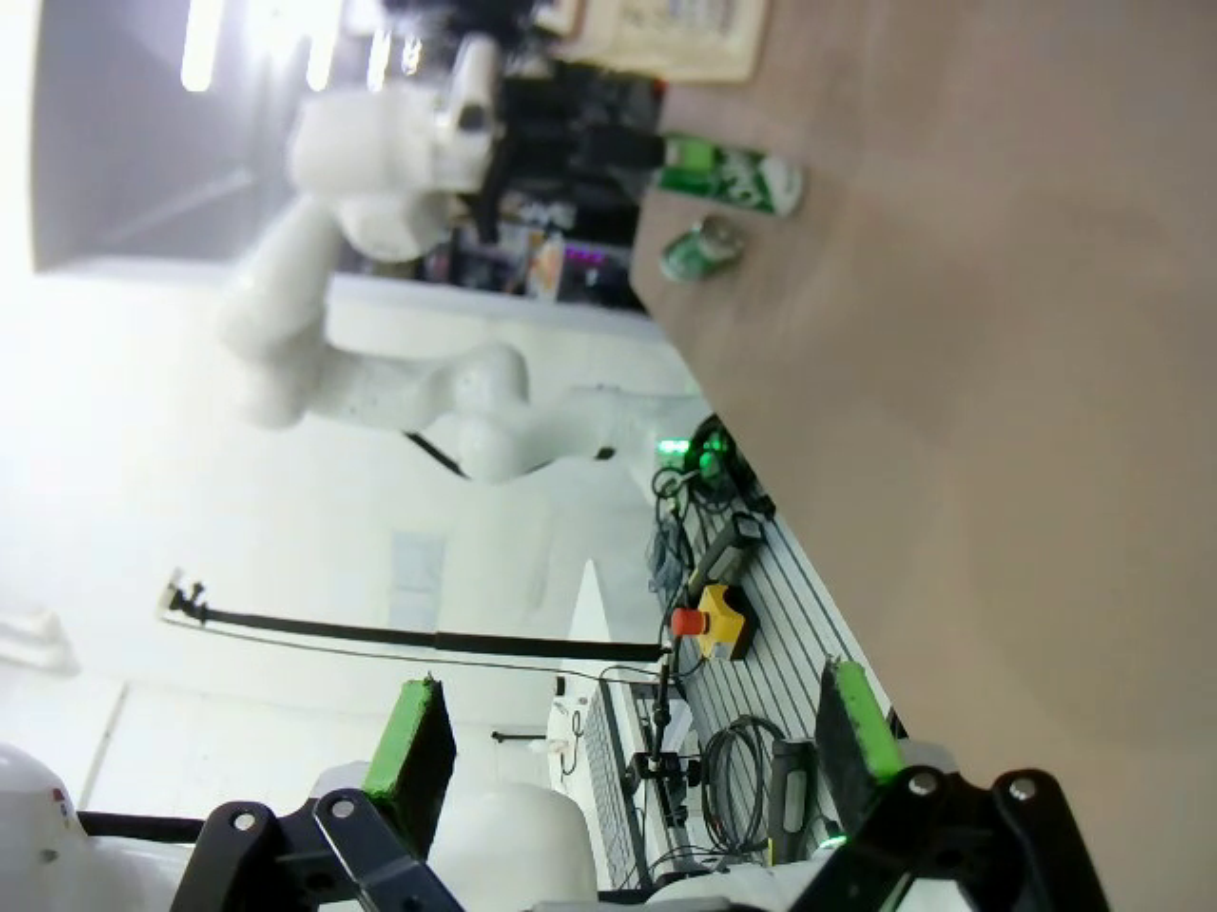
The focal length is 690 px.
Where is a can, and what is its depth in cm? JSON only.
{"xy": [704, 251], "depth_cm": 71.2}
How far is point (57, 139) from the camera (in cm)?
137.1
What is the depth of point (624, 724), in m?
1.183
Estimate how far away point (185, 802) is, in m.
1.925
